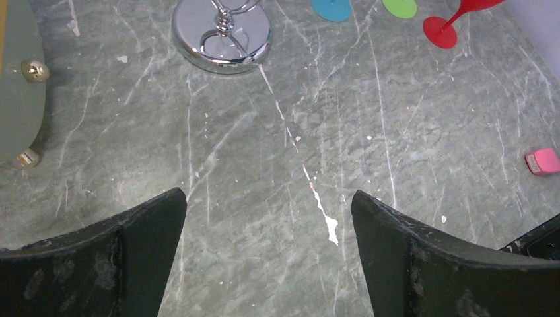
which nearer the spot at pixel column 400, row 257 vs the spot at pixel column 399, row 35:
the spot at pixel column 400, row 257
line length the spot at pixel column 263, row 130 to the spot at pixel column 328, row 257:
187 millimeters
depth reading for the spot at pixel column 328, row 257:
358 millimeters
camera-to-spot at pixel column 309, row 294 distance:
339 millimeters
